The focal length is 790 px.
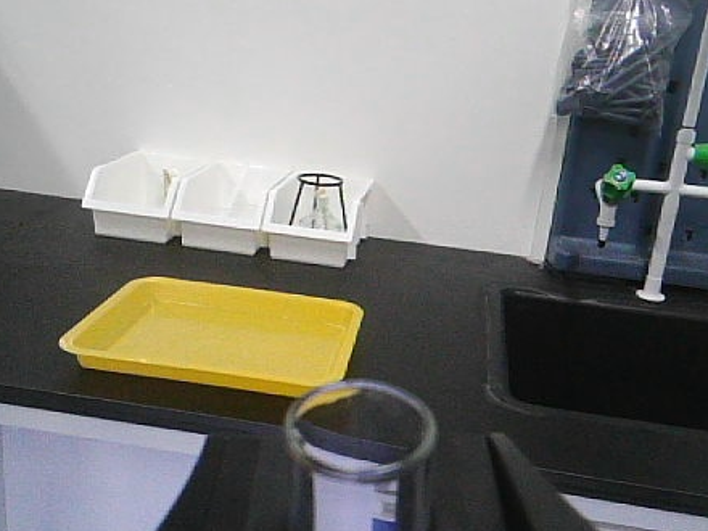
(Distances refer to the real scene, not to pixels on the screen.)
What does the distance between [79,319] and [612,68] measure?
91.3 cm

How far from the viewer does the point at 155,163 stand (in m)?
1.56

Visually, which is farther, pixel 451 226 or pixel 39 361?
pixel 451 226

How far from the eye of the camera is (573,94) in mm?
1320

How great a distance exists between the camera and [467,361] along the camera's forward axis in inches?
40.78

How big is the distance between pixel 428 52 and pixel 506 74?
0.14 metres

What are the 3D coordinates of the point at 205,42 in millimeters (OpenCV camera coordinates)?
(-276, -413, 1481)

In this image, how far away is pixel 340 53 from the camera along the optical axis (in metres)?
1.45

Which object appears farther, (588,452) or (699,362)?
(699,362)

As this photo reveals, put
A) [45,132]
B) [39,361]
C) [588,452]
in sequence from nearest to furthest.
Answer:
[588,452] < [39,361] < [45,132]

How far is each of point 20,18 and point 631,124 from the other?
1137 mm

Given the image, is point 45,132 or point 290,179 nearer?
point 290,179

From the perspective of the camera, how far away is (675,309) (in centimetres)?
129.2

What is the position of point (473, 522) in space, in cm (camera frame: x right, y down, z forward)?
(1.4, 3.1, 9.6)

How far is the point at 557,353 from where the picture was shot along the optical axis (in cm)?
131.5

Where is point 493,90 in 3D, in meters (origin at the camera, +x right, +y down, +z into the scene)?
(0.247, -0.311, 1.426)

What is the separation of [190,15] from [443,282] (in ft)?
2.23

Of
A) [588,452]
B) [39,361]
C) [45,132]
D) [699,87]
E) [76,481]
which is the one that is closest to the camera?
[588,452]

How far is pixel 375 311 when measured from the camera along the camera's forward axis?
3.845 feet

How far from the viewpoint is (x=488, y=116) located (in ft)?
4.73

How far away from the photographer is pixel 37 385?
0.88 m

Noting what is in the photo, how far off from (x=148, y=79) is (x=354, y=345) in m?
0.77

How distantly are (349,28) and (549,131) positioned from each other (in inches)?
15.79
